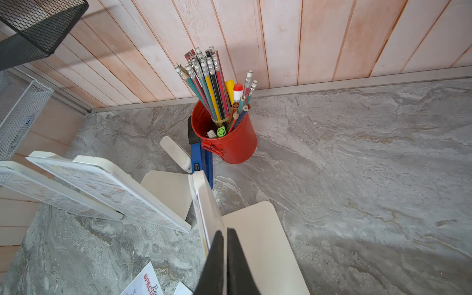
1. how much further does the gripper need to advance to be level with the pencil cup near <235, 146>
Answer in centimeters. Round it. Tell me briefly.
19 cm along the approach axis.
2. Figure out whether the pencil cup near <235, 146> lies left or right of the hand. Tell me briefly.
Right, judging by the image.
